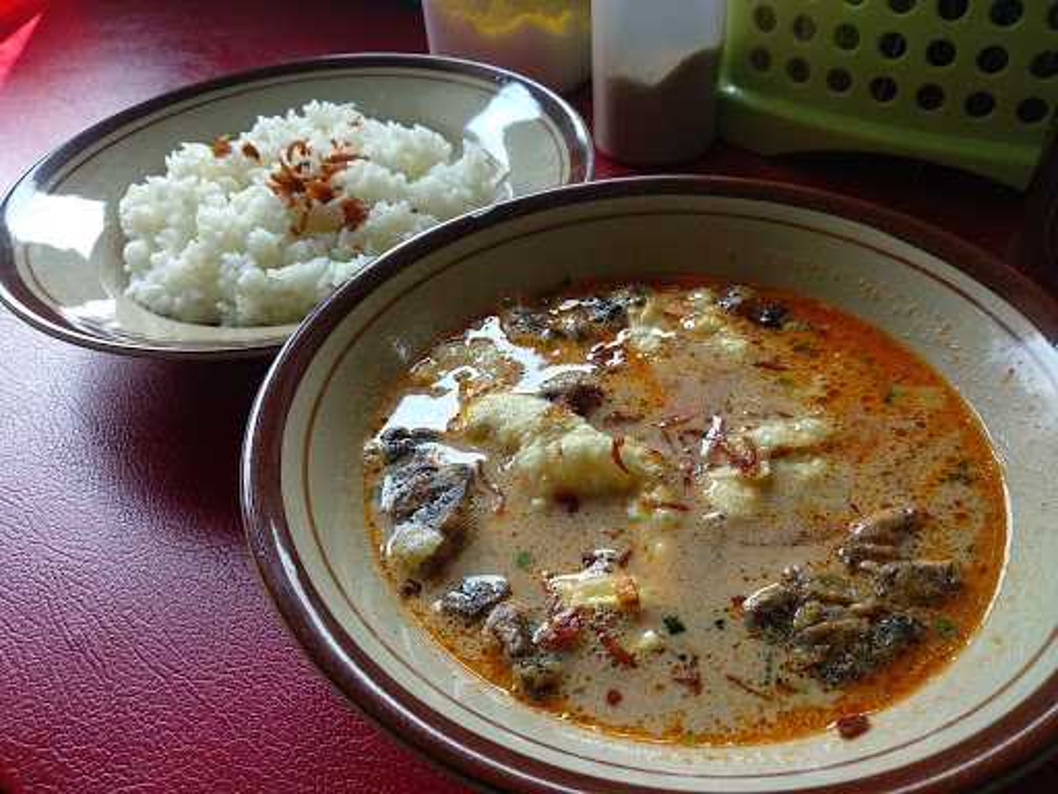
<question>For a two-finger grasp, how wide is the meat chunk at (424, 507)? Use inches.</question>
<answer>roughly 0.8 inches</answer>
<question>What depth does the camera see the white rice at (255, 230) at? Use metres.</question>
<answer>roughly 0.494 metres</answer>
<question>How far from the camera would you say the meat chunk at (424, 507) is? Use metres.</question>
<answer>roughly 0.351 metres</answer>
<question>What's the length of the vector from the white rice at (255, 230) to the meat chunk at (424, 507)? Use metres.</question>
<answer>roughly 0.177 metres</answer>
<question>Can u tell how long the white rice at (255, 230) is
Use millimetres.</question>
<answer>roughly 126 millimetres</answer>
